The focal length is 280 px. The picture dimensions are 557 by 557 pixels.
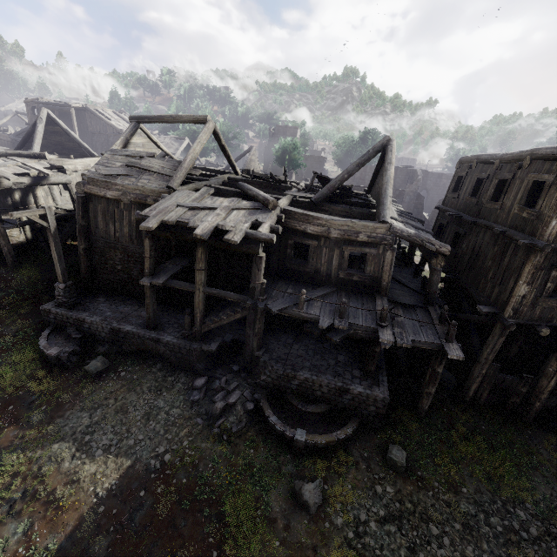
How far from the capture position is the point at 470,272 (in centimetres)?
1291

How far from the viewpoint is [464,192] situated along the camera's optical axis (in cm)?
1512

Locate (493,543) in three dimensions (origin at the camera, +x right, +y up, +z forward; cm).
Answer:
(622, -768, 807)

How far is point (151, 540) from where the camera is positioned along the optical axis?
7.74 meters

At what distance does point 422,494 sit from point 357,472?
6.78 feet

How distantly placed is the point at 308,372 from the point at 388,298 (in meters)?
4.72

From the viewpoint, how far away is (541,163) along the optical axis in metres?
9.80

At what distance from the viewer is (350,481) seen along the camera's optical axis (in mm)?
9109

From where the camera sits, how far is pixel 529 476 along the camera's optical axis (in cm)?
956

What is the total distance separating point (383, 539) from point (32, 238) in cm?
2422

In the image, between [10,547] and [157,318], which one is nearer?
[10,547]

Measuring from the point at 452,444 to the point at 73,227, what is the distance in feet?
78.9

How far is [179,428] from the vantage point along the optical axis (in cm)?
1023

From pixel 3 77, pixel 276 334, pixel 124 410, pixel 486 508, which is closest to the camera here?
pixel 486 508

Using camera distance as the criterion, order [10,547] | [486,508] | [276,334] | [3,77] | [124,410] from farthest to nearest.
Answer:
[3,77] → [276,334] → [124,410] → [486,508] → [10,547]

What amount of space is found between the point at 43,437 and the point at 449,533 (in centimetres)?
1344

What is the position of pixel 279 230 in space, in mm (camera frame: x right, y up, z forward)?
(48, 1776, 10242)

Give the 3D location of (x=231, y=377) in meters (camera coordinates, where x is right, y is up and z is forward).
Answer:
(-1.98, -4.12, 11.62)

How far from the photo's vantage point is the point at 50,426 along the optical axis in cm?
992

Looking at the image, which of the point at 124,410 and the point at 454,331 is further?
the point at 124,410

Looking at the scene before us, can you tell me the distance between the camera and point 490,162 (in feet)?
43.0

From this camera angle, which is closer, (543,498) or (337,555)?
(337,555)

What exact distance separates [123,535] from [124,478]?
148 cm
